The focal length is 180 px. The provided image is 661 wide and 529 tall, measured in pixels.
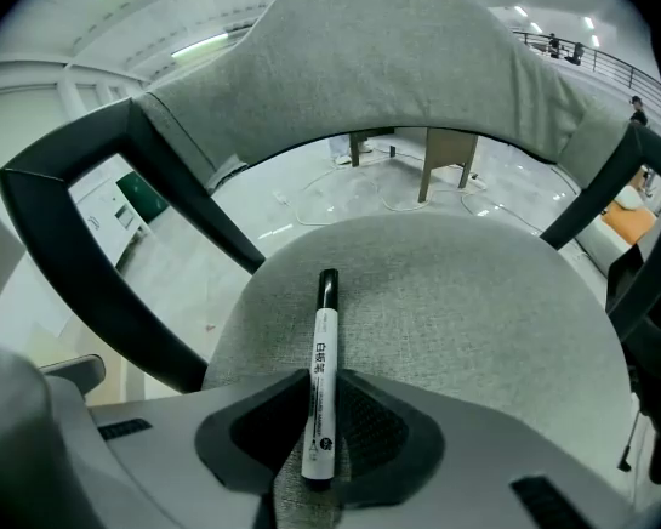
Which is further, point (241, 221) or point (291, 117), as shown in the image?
point (241, 221)

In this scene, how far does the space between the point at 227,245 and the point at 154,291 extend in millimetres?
1197

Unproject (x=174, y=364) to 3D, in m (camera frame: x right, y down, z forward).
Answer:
(-0.119, 0.074, 0.100)

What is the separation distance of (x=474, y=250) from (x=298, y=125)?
0.242 m

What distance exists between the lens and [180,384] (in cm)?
10.3

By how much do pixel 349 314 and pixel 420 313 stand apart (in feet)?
0.174

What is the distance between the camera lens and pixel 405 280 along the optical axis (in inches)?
5.87

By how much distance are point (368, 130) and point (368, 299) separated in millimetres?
237

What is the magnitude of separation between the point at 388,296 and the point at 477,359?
3.12 inches

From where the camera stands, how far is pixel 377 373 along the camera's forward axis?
3.99 inches

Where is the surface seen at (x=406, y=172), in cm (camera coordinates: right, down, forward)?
(58.0, -70.3, 128.2)

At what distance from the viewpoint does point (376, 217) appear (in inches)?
8.86

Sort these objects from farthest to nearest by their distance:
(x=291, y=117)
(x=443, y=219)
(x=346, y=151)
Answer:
1. (x=346, y=151)
2. (x=443, y=219)
3. (x=291, y=117)

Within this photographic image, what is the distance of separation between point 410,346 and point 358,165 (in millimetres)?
1653

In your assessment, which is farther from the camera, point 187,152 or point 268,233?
point 268,233

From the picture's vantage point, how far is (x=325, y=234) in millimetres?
214

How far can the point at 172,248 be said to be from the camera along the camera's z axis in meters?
1.152

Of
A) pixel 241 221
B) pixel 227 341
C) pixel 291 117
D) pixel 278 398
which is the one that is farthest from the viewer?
pixel 241 221

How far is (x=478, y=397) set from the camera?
0.078 m

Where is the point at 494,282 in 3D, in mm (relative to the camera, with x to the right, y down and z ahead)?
(147, 13, 133)

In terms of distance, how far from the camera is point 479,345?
0.331 feet

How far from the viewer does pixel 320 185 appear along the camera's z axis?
131.4 cm

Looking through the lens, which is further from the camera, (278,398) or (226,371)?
(226,371)
